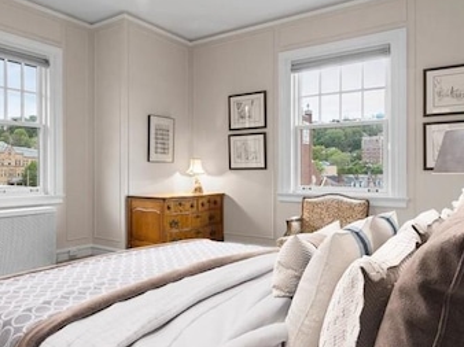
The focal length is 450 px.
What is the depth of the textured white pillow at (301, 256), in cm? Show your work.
Opposite edges: (333, 221), (279, 297)
Real size: about 32.4 cm
Apparent size = sqrt((333 - 279)^2 + (297 - 221)^2) = 93 px
Depth = focal length * real size / apparent size = 450 * 32.4 / 93 = 156.8 cm
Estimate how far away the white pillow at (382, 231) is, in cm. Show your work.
Opposite edges: (375, 215), (375, 252)
Real size: about 14.3 cm
Apparent size = 252 - 215 = 37 px
Depth = focal length * real size / apparent size = 450 * 14.3 / 37 = 173.9 cm
